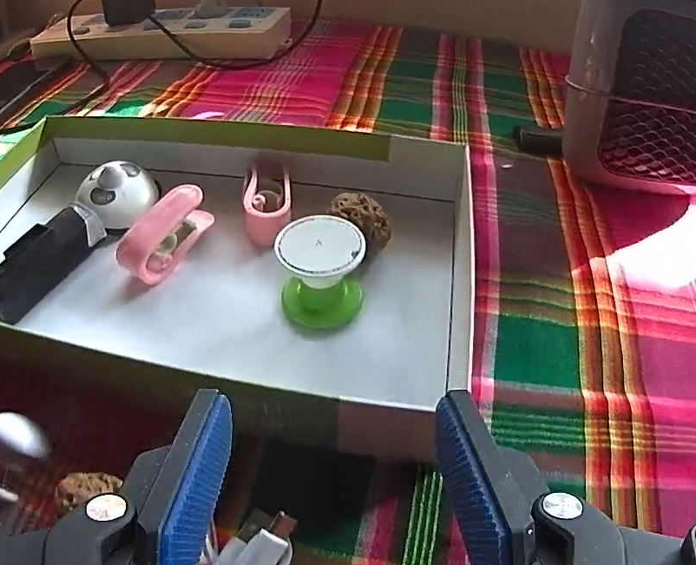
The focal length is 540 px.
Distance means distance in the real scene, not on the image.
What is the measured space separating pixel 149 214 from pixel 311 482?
0.134m

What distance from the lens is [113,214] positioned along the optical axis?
239 mm

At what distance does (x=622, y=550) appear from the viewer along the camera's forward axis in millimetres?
65

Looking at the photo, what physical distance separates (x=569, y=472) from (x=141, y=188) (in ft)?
0.752

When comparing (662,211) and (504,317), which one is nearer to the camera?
(504,317)

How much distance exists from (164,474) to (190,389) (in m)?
0.078

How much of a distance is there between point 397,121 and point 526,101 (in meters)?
0.114

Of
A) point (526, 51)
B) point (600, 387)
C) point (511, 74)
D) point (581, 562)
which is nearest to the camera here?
point (581, 562)

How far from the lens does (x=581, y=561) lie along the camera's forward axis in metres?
0.064

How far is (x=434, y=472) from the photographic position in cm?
16.9

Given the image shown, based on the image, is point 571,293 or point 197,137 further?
point 197,137

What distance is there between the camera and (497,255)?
0.248m

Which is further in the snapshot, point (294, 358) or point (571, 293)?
point (571, 293)

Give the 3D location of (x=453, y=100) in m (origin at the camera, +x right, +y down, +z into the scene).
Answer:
(0.077, -0.131, 0.366)

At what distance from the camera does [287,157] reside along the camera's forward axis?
265 millimetres

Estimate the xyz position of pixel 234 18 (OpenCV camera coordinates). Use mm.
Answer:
(-98, -232, 422)

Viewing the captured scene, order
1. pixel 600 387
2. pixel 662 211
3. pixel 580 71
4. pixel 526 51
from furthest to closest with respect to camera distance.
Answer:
pixel 526 51
pixel 662 211
pixel 580 71
pixel 600 387

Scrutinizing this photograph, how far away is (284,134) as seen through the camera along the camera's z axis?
257mm

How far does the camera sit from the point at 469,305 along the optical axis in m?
0.180

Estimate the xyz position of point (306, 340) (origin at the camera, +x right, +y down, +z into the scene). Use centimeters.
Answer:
(-1.6, 2.3, 20.7)

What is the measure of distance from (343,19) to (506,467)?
501 millimetres

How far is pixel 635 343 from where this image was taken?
211 mm

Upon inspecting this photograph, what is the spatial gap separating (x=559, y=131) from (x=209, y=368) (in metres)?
0.264
